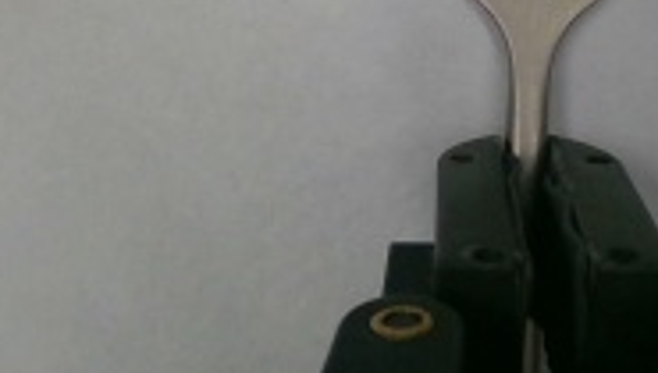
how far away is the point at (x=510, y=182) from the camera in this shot ~8.2 centimeters.
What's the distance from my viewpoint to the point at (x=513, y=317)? ~7.1 centimeters.
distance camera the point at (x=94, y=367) ~11.8 centimeters.
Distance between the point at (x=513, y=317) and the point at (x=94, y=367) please ~6.9 centimeters.
